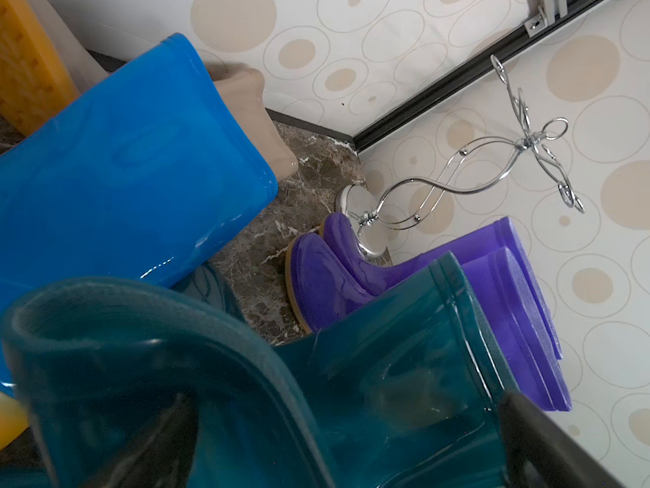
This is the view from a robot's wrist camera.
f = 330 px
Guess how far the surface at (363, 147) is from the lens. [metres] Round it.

I'd say 0.80 metres.

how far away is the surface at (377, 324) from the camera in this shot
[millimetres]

240 millimetres.

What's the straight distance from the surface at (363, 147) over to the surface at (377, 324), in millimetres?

Around 629 millimetres, point to point.

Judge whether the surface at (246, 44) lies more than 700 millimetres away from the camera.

No

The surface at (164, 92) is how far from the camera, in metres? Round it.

Looks like 0.28 metres.

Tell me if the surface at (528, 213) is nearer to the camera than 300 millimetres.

No

